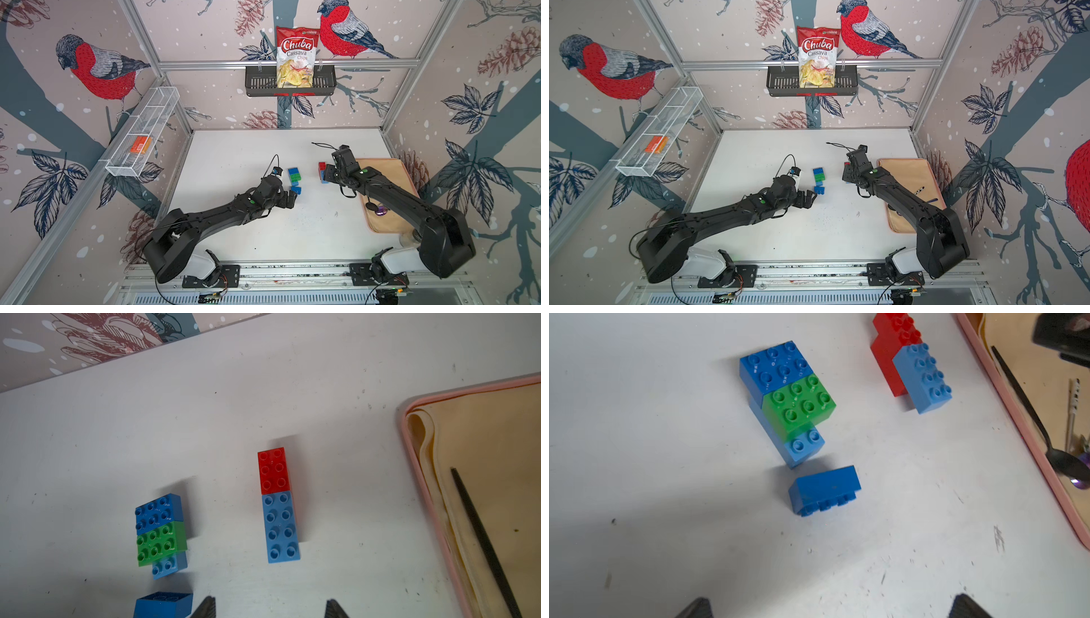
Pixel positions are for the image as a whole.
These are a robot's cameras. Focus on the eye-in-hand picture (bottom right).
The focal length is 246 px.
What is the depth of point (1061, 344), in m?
0.14
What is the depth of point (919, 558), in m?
0.22
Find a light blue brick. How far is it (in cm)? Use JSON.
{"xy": [908, 354], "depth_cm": 24.4}
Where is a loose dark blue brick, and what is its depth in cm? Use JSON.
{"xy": [825, 489], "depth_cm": 17.8}
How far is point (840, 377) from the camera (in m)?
0.26
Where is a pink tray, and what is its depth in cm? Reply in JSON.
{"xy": [969, 328], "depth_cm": 35.1}
